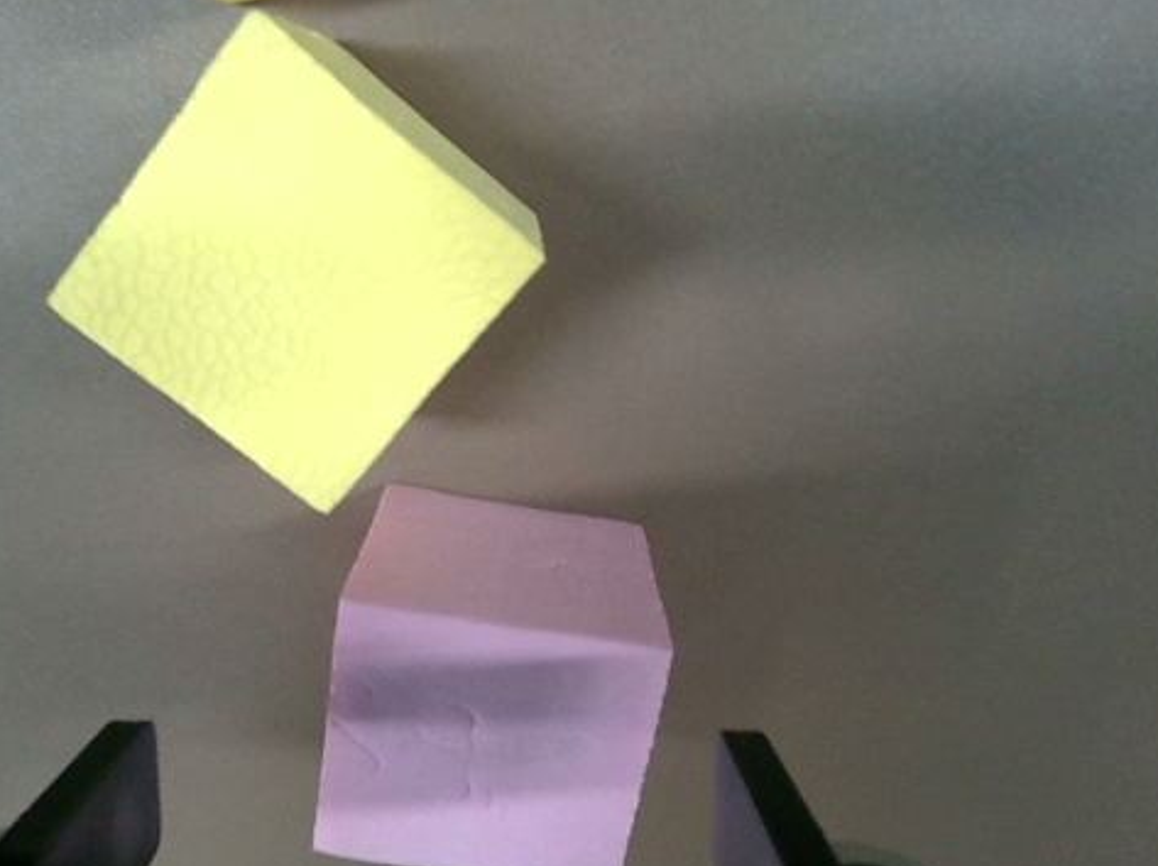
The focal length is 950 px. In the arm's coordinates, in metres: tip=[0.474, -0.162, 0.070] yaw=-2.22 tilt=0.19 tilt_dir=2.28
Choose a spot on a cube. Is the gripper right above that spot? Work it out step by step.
Cube: pixel (503, 649)
Where the gripper would land: (447, 718)
Offset right in the picture ≈ 0.011 m
Offset up in the picture ≈ 0.016 m
Picture right, in the arm's axes = (cos(yaw), sin(yaw)) = (cos(-2.22), sin(-2.22)) = (-0.605, -0.797)
Picture up, in the arm's axes = (-sin(yaw), cos(yaw)) = (0.797, -0.605)
Move = offset right × picture right + offset up × picture up = 0.011 × (-0.605, -0.797) + 0.016 × (0.797, -0.605) = (0.006, -0.018) m
New position = tip + move = (0.474, -0.162) + (0.006, -0.018) = (0.480, -0.180) m
Distance to move = √(0.006² + (-0.018)²) = 0.019 m
Lined up (within 0.02 m)? 0.019 < 0.02, so yes
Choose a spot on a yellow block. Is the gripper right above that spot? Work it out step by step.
Yellow block: pixel (307, 253)
Where the gripper would land: (447, 718)
Offset right in the picture ≈ -0.019 m
Offset up in the picture ≈ 0.090 m
Picture right, in the arm's axes = (cos(yaw), sin(yaw)) = (cos(-2.22), sin(-2.22)) = (-0.605, -0.797)
Picture up, in the arm's axes = (-sin(yaw), cos(yaw)) = (0.797, -0.605)
Move = offset right × picture right + offset up × picture up = -0.019 × (-0.605, -0.797) + 0.090 × (0.797, -0.605) = (0.083, -0.039) m
New position = tip + move = (0.474, -0.162) + (0.083, -0.039) = (0.557, -0.201) m
Distance to move = √(0.083² + (-0.039)²) = 0.092 m
Lined up (within 0.02 m)? 0.092 ≥ 0.02, so no
